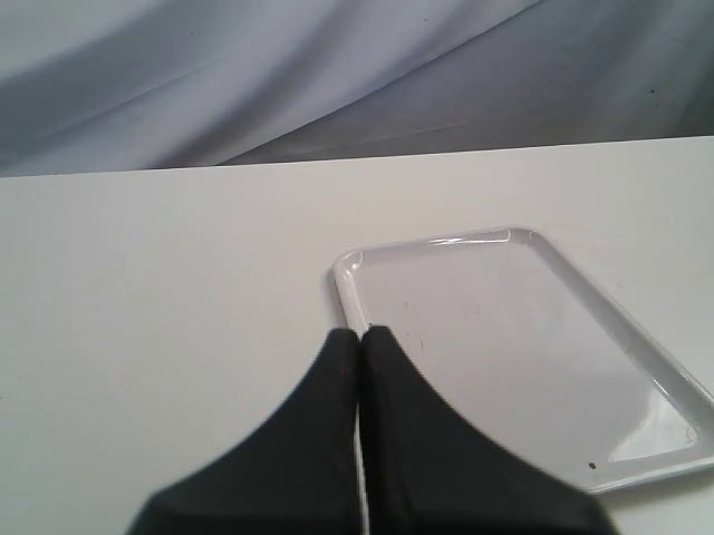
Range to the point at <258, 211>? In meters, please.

0.561 m

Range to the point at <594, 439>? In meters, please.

0.315 m

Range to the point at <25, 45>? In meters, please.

0.662 m

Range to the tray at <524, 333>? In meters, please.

0.390 m

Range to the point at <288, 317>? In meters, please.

0.416 m

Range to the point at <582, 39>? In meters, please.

0.781 m

